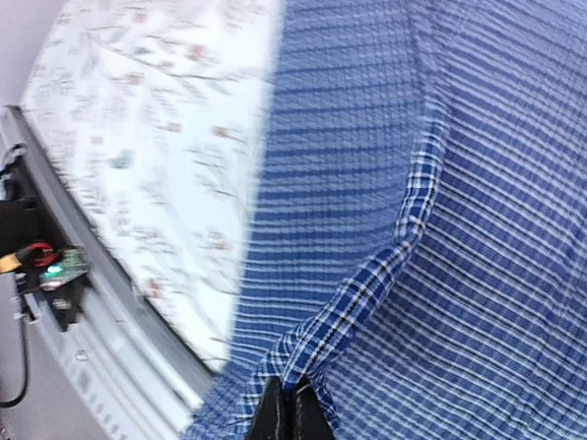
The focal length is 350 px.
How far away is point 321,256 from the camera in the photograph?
156 mm

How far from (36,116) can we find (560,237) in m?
0.44

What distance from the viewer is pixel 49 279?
0.22 meters

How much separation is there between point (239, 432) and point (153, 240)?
0.12m

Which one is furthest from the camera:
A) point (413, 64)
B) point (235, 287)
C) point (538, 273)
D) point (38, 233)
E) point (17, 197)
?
point (17, 197)

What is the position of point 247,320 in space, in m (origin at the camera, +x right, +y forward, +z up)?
(-0.023, 0.171, -0.051)

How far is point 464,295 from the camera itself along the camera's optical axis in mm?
131

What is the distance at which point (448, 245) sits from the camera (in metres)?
0.13

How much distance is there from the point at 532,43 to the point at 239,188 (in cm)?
16.4

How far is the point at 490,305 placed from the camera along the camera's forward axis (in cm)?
12.6

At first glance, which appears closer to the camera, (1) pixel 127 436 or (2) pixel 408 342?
(2) pixel 408 342

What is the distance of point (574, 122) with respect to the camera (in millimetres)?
112

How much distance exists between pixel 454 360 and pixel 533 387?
0.04 m

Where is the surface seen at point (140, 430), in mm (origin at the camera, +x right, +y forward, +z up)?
(-116, 215, -163)

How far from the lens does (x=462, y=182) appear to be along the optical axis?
0.13 meters

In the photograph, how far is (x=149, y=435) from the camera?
211 mm

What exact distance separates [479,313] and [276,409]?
9.8 cm

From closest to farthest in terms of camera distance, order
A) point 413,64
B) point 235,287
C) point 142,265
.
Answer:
point 413,64 → point 235,287 → point 142,265

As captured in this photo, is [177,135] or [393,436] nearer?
[393,436]

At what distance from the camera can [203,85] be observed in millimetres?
189

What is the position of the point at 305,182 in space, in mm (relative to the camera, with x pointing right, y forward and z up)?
(5, 160, 17)

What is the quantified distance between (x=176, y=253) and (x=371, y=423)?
0.14 m
